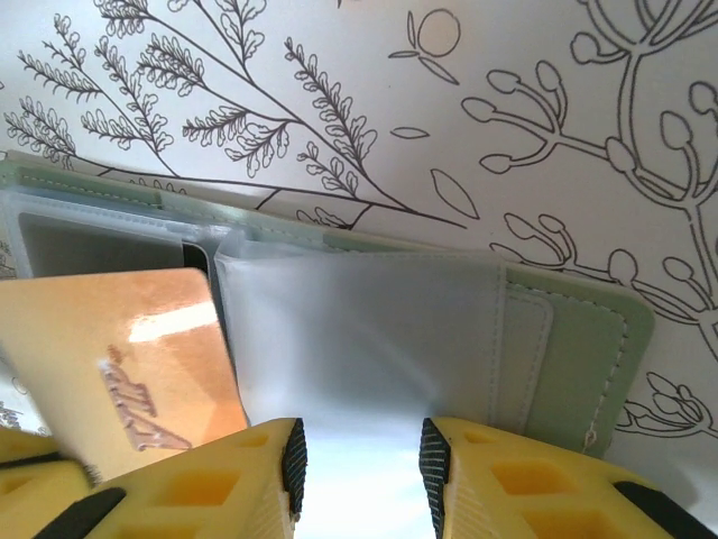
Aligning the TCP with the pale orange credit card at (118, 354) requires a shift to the left.
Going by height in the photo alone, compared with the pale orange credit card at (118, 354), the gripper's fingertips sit lower.
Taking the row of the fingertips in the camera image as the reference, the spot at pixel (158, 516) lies below it.
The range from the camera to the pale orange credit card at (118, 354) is 10.1 centimetres.
